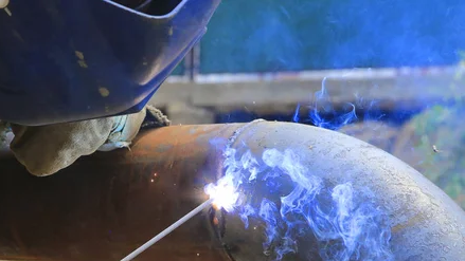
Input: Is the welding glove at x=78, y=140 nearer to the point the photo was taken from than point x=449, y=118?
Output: yes
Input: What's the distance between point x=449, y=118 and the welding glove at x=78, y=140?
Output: ~0.71 m
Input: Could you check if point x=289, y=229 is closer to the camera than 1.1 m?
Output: no
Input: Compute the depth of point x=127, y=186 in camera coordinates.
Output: ~1.62 m
